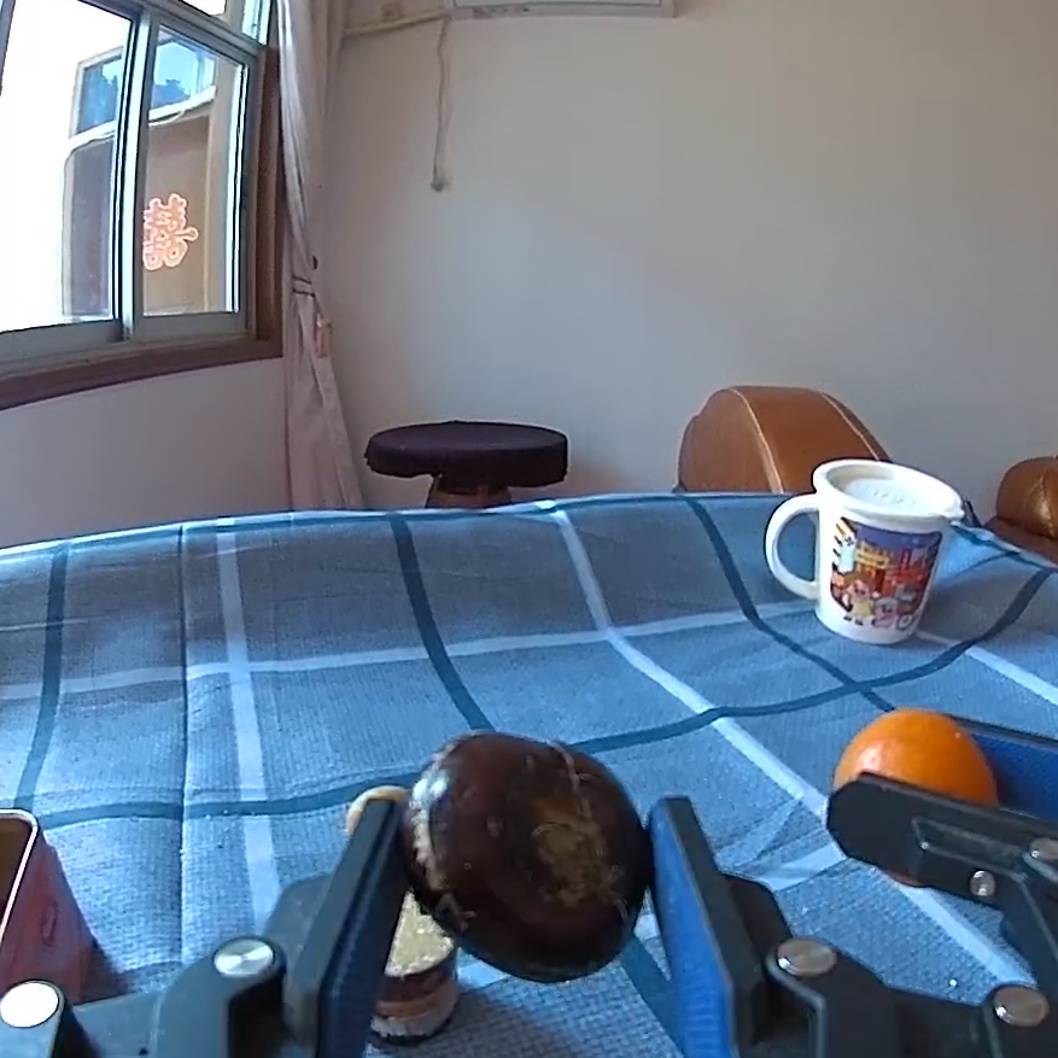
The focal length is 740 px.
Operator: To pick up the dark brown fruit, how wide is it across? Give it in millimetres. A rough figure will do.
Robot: 39
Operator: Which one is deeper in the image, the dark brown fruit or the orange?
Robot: orange
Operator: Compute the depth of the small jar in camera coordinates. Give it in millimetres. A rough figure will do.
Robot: 172
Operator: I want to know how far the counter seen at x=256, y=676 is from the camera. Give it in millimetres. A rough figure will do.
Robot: 351
